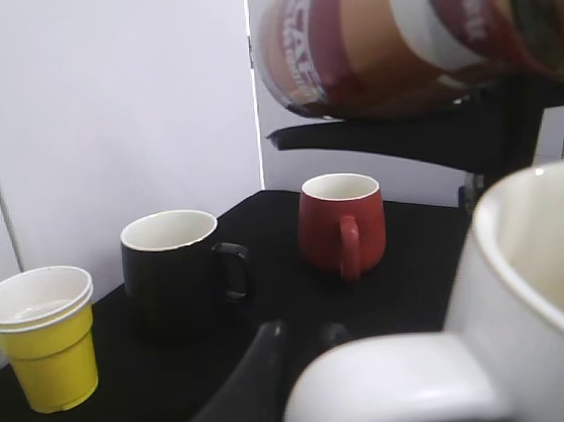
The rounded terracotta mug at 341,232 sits 460 millimeters from the camera.
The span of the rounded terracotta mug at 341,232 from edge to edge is 86 millimeters.
